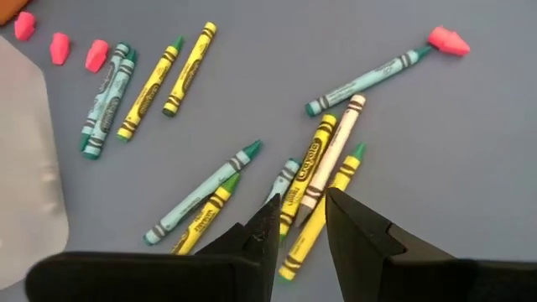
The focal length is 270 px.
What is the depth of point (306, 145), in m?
0.172
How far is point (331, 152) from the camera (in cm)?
16.1
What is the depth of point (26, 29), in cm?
23.5
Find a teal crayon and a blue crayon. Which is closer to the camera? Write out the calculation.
Teal crayon: at (370, 79), depth ~ 17.4 cm
Blue crayon: at (122, 49), depth ~ 21.2 cm
Depths: 17.4 < 21.2
Closer: teal crayon
